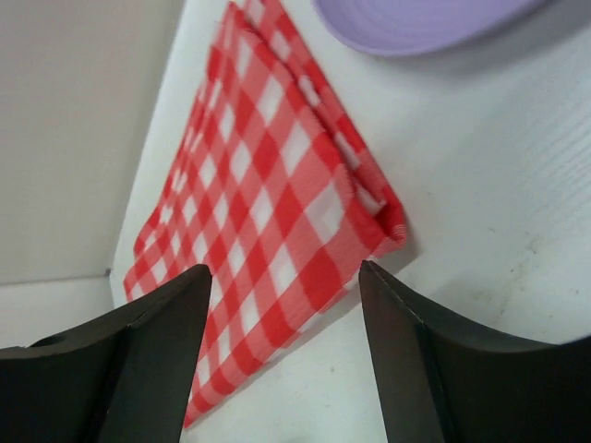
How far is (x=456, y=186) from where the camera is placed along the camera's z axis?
17.7cm

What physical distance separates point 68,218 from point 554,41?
796 millimetres

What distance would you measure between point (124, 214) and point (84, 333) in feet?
2.493

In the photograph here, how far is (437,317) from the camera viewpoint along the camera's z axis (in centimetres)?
8.7

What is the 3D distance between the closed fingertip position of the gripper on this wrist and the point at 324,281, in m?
0.079

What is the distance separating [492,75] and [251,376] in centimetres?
30.4

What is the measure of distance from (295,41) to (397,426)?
257mm

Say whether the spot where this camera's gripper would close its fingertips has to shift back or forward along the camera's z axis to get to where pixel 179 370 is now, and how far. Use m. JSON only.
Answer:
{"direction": "back", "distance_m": 0.040}

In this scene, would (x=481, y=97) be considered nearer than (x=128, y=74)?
Yes

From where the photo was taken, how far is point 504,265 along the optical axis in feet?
0.527

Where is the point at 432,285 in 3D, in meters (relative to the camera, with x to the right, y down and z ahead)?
(0.070, 0.032, 0.189)

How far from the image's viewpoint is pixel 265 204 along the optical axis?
0.287m

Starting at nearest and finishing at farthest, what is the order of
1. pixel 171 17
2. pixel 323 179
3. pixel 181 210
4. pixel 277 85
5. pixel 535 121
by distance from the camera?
pixel 535 121 < pixel 323 179 < pixel 277 85 < pixel 181 210 < pixel 171 17

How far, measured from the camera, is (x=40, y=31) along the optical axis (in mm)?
432

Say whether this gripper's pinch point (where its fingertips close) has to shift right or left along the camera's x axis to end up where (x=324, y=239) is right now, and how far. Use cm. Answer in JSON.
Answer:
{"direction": "right", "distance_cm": 2.2}

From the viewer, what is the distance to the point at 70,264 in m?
0.838

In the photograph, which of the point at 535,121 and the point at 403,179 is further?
the point at 403,179

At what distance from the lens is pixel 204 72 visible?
15.00 inches

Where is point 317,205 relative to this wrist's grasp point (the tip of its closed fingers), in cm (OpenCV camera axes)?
(1.8, -3.1, 7.9)

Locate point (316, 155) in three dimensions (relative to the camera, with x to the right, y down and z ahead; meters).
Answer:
(0.012, -0.043, 0.231)

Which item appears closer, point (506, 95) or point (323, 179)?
point (506, 95)

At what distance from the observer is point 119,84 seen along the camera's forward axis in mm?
527

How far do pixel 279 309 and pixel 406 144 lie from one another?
143mm

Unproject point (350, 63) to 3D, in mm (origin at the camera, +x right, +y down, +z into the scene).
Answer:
(34, -102, 231)

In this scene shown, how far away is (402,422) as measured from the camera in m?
0.092

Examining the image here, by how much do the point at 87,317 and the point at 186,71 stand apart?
2.279 ft

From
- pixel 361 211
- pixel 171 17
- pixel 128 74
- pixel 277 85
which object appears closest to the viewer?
pixel 361 211
